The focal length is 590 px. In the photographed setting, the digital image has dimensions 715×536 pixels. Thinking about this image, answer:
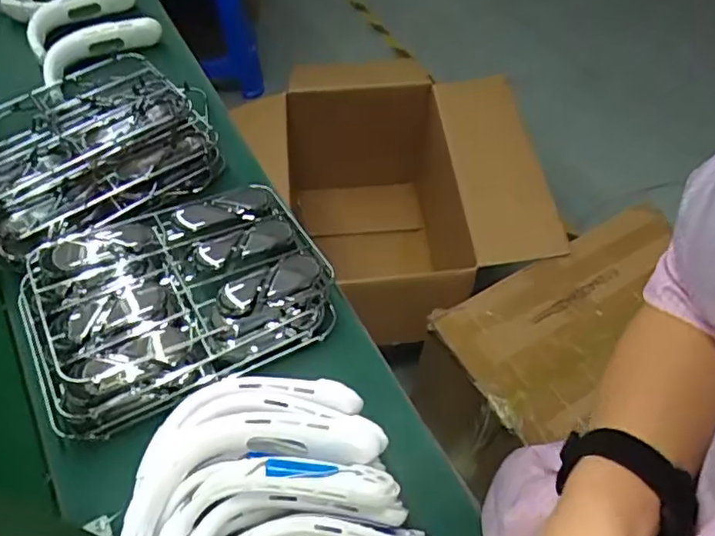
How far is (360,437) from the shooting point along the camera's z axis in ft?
1.87

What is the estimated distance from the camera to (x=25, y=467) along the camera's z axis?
76.1 cm

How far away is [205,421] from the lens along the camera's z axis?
22.79 inches

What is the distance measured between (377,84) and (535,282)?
34.07 inches

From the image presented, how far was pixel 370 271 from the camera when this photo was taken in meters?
2.07

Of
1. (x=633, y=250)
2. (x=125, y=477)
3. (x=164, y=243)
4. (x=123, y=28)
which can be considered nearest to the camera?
(x=125, y=477)

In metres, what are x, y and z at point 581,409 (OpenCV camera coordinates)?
(0.423, 0.267, 1.116)

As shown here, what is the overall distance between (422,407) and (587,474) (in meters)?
1.25

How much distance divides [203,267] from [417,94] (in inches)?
52.39

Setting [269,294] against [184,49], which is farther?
[184,49]

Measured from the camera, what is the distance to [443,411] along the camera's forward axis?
1.45m

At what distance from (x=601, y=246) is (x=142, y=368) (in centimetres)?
101.7

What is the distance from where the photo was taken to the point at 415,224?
198.5 centimetres

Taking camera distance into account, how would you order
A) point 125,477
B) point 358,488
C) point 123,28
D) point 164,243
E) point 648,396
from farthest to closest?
point 123,28, point 164,243, point 125,477, point 358,488, point 648,396

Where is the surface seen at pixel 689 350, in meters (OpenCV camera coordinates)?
(0.202, 0.050, 0.359)

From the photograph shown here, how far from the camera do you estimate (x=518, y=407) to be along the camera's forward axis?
3.628 feet

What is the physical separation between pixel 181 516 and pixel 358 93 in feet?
4.85

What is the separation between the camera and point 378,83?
5.925 ft

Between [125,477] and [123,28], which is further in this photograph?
[123,28]

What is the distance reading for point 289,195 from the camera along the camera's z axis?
201.0 centimetres

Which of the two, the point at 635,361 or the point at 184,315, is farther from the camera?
the point at 184,315

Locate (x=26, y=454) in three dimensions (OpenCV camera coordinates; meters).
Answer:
(-0.421, 0.237, 0.764)

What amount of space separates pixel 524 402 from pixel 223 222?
66.7 cm
